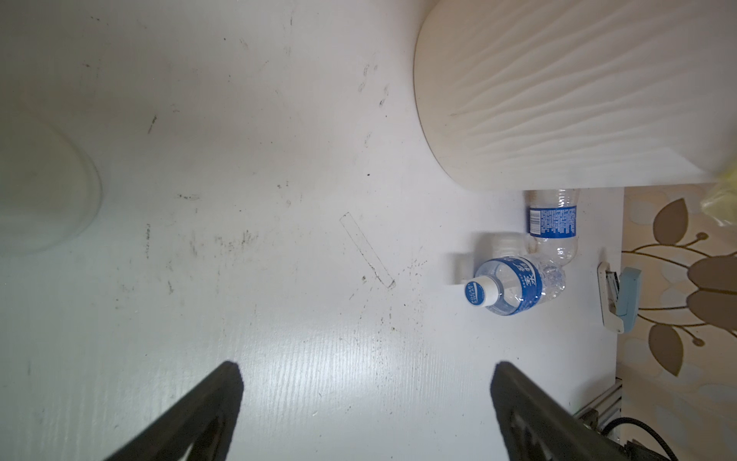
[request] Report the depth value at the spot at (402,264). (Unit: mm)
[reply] 267 millimetres
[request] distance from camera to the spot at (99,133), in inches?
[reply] 5.7 inches
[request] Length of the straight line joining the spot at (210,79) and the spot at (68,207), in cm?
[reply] 10.7 centimetres
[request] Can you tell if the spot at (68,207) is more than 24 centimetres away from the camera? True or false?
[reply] false
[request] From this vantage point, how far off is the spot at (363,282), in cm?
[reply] 24.2 centimetres
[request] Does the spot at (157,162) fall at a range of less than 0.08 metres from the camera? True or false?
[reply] false
